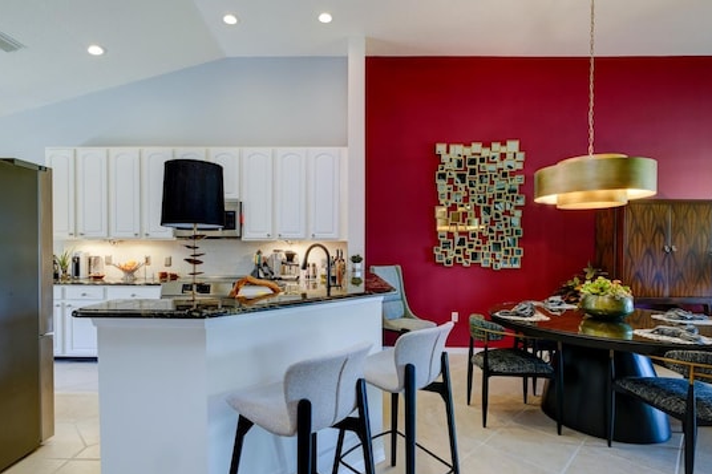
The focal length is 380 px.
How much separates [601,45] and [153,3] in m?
4.76

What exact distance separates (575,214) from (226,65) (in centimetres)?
463

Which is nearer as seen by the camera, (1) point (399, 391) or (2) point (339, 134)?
(1) point (399, 391)

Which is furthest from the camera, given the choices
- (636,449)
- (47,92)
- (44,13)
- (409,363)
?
(47,92)

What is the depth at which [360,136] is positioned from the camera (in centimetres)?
423

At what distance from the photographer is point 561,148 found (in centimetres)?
467

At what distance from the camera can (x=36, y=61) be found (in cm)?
376

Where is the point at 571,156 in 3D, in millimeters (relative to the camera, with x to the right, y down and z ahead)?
(2544, -950, 4680)

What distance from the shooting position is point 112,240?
446cm

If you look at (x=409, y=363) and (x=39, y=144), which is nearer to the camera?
(x=409, y=363)

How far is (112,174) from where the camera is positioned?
4215 mm

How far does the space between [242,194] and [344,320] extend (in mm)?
2825

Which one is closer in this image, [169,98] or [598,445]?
[598,445]

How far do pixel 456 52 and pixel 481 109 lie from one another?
0.72 meters

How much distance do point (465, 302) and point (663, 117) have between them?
3.18 metres

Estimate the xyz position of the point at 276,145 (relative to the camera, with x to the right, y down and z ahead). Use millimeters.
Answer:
(-1005, -1142, 4707)

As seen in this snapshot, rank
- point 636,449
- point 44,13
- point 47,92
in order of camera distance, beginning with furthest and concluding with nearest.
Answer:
point 47,92 > point 44,13 > point 636,449

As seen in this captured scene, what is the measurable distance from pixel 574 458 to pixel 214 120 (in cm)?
484

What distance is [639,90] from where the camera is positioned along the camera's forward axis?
475cm

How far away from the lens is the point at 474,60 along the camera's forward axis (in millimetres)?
4669

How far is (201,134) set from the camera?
4679 mm

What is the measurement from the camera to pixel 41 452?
85.9 inches

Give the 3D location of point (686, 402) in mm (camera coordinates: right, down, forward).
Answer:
(1776, 903, 2120)
